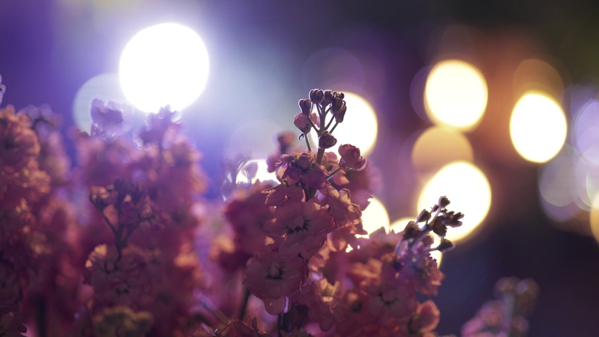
Input: How far from the camera would you say the pink flower located at x=300, y=228 is?
Output: 0.22 m.
Input: How far from the camera would you say the flower located at x=275, y=279 is?
Output: 0.22 m.
Input: How far from the camera would you say the point at x=175, y=119 is?
Output: 0.30 m.
